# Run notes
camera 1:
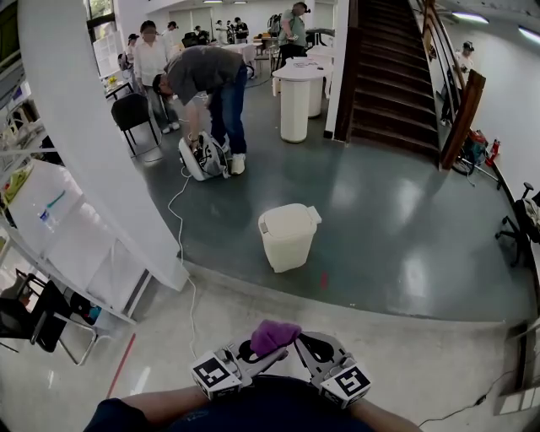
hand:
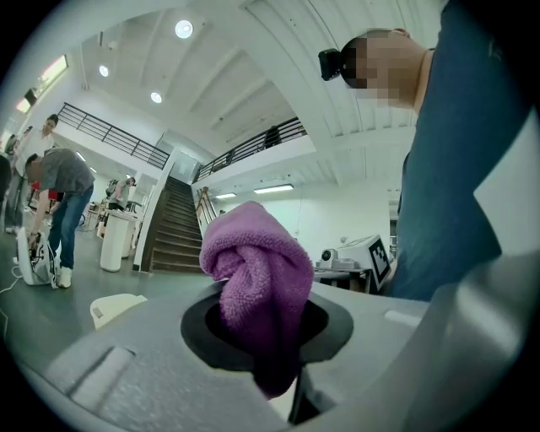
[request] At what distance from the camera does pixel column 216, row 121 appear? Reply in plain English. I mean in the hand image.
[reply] Approximately 5.17 meters.
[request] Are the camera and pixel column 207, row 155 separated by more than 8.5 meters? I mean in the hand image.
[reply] nope
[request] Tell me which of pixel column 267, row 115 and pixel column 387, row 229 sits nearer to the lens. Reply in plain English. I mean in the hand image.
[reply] It looks like pixel column 387, row 229 is nearer.
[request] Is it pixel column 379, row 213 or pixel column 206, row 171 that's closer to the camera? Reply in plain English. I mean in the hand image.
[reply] Going with pixel column 379, row 213.
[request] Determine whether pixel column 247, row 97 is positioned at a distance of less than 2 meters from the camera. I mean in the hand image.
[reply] nope
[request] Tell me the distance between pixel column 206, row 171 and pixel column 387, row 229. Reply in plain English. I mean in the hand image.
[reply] I get 6.12 meters.
